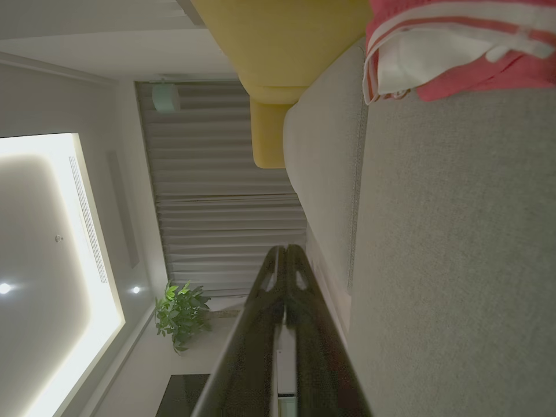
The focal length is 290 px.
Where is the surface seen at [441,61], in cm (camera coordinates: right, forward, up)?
(8.6, 15.4, 7.8)

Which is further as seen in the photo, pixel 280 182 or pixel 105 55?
pixel 280 182

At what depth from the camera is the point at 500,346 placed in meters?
0.140

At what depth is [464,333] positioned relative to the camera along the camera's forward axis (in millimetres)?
165

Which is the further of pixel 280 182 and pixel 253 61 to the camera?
pixel 280 182

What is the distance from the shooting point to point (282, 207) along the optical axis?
387.8 cm

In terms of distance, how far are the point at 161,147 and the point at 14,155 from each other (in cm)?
162.2

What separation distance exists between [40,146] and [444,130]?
310.7 cm

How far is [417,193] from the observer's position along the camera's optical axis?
225 millimetres

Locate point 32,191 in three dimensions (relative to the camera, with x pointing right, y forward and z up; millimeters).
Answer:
(-2022, 2343, 136)

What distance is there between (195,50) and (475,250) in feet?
7.679

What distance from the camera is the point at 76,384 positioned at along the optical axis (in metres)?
2.454

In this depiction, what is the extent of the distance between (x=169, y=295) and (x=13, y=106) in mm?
2351

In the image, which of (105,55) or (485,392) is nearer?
(485,392)

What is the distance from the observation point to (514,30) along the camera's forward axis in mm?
110

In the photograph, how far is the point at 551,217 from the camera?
0.386 ft

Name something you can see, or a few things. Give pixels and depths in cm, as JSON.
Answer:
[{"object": "garment", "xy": [467, 46], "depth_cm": 14.0}]

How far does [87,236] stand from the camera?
298.5 centimetres
